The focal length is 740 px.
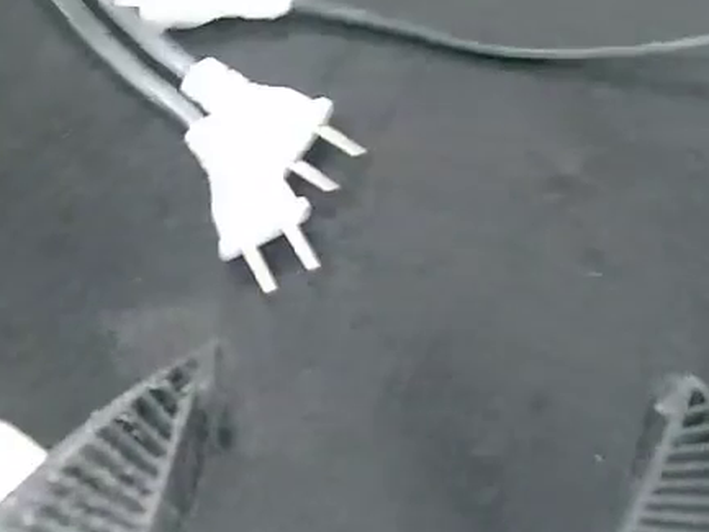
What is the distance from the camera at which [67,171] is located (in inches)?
7.98

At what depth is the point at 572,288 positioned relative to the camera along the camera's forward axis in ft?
0.681

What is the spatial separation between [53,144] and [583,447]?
165 mm

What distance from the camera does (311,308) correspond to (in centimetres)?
20.0

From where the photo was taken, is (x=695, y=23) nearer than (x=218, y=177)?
No

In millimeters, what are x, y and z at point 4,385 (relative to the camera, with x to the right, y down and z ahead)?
(-91, 31, 187)

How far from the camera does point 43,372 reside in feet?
0.619

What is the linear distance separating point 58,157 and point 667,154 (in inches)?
6.76

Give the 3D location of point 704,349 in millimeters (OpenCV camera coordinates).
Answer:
(92, 22, 207)

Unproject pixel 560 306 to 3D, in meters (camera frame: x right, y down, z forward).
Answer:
(0.055, 0.011, 0.206)

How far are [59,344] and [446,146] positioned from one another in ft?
0.393

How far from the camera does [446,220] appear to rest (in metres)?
0.209

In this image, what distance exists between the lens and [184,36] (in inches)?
8.49

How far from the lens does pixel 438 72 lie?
0.220 m

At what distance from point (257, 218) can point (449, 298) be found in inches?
2.21

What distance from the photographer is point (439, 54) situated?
22.2 centimetres

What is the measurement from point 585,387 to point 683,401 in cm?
8.9

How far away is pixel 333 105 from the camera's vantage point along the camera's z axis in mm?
215

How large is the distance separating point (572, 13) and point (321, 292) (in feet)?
0.371

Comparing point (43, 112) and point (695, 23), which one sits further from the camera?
point (695, 23)
